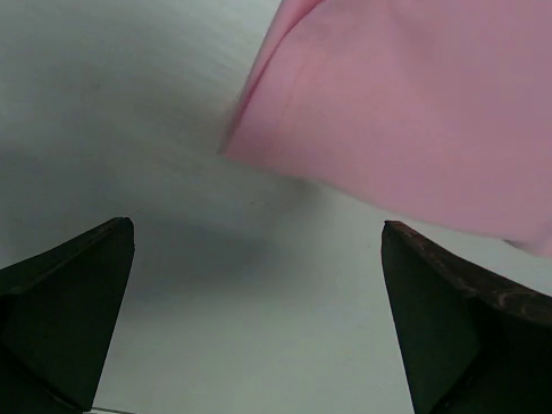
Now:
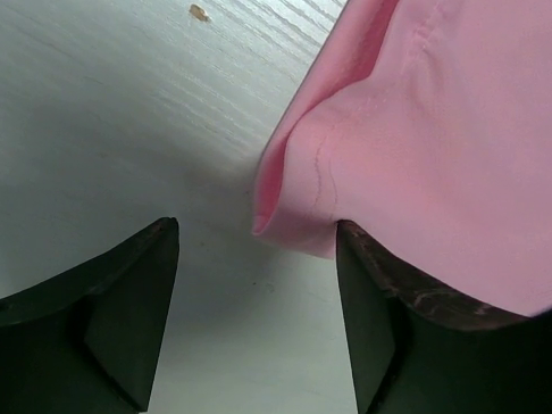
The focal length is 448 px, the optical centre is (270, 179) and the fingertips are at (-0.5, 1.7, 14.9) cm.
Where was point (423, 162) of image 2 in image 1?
[408, 74]
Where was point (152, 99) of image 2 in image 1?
[136, 28]
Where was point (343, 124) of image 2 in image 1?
[326, 41]
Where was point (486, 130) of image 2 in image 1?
[472, 38]
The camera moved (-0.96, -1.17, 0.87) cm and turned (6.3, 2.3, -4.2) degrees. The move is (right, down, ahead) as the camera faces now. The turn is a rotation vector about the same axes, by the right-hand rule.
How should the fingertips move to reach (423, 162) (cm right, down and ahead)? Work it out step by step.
Match in image 1: (408, 74)
Lens distortion: small
Without the rotation = (408, 74) rotated by (-6.3, -2.3, 4.2) degrees = (392, 135)
Shift in x = 392 - 423 = -31 px
Pixels from centre = 392 - 270 = 122 px
Depth = (focal length · move right - pixels from centre · move ahead) / shift = (448 · (-0.96) - 122 · 0.87) / (-31) = (-430.08 - 106.14) / (-31) = -536.22 / (-31) = 17.3 cm
Right of the camera = (x - centre x) · depth / focal length = (423 - 270) · 17.3 / 448 = 5.9 cm
Down from the camera = (y - centre y) · depth / focal length = (162 - 179) · 17.3 / 448 = -0.7 cm
Offset = (right, down, depth) - fingertips = (5.9, -0.7, 17.3) - (-0.5, 1.7, 14.9) = (6.4, -2.4, 2.4) cm
Between the fingers? no
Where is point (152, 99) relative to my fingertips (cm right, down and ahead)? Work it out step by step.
Match in image 1: (136, 28)
Lens distortion: small
Without the rotation = (136, 28) rotated by (-6.3, -2.3, 4.2) degrees = (130, 70)
Shift in y = 70 - 99 = -29 px
Pixels from centre = 70 - 179 = -109 px
Depth = (focal length · move down - pixels from centre · move ahead) / shift = (448 · (-1.17) - (-109) · 0.87) / (-29) = (-524.16 - (-94.83)) / (-29) = -429.33 / (-29) = 14.8 cm
Right of the camera = (x - centre x) · depth / focal length = (152 - 270) · 14.8 / 448 = -3.9 cm
Down from the camera = (y - centre y) · depth / focal length = (99 - 179) · 14.8 / 448 = -2.6 cm
Offset = (right, down, depth) - fingertips = (-3.9, -2.6, 14.8) - (-0.5, 1.7, 14.9) = (-3.4, -4.3, -0.1) cm
Between the fingers? no
